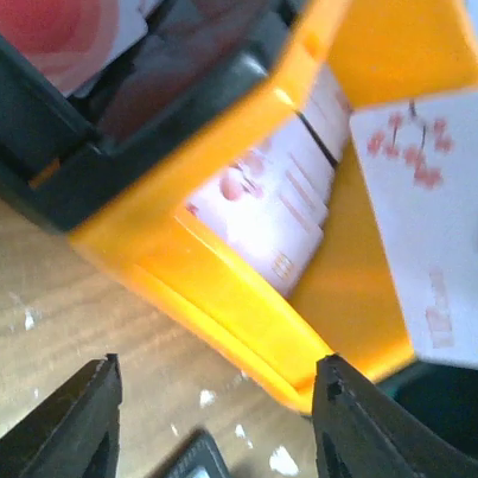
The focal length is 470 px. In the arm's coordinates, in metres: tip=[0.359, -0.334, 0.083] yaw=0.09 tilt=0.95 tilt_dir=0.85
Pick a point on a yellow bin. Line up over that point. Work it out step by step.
Yellow bin: at (384, 17)
Spot straight below the gripper: (59, 358)
Gap right in the picture ≈ 0.124 m
Gap up in the picture ≈ 0.143 m
Picture right, in the arm's axes = (cos(yaw), sin(yaw)) = (cos(0.09), sin(0.09)) = (0.996, 0.090)
Picture up, in the arm's axes = (-sin(yaw), cos(yaw)) = (-0.090, 0.996)
Move = gap right * picture right + gap up * picture up = 0.124 * (0.996, 0.090) + 0.143 * (-0.090, 0.996) = (0.111, 0.154) m
Target = tip + move = (0.359, -0.334) + (0.111, 0.154) = (0.470, -0.180) m
Distance to move = sqrt(0.111^2 + 0.154^2) = 0.190 m
Already lined up (within 0.02 m)? 0.190 >= 0.02, so no
